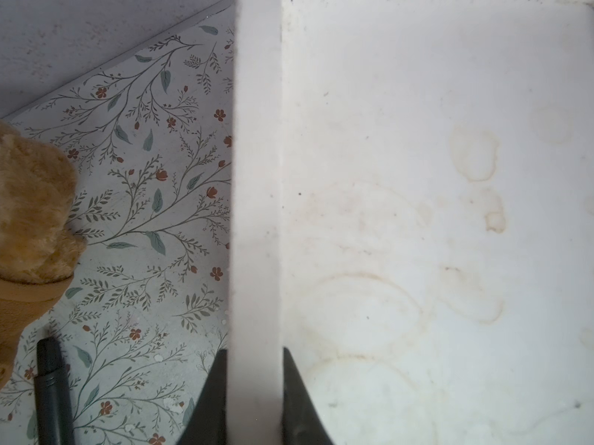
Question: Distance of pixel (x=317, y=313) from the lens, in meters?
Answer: 0.109 m, roughly.

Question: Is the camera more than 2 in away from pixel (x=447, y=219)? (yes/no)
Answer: yes

